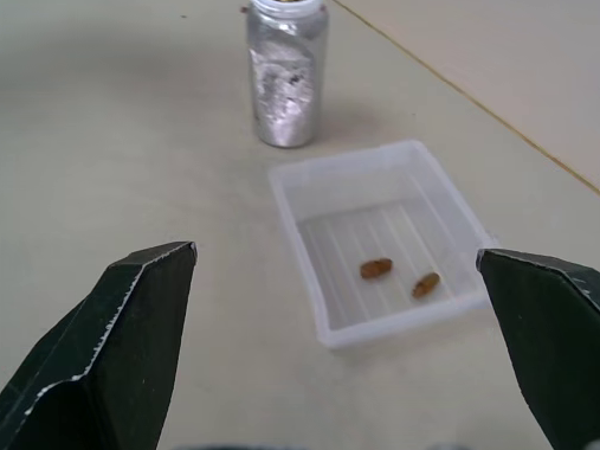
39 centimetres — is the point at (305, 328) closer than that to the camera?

yes

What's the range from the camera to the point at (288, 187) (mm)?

About 285 millimetres.

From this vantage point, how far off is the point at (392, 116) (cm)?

Roughly 37 centimetres.

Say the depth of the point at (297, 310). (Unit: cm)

26 centimetres from the camera.

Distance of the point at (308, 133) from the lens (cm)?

Estimated at 34 centimetres.

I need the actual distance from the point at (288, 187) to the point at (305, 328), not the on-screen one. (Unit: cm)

Just about 8 centimetres.

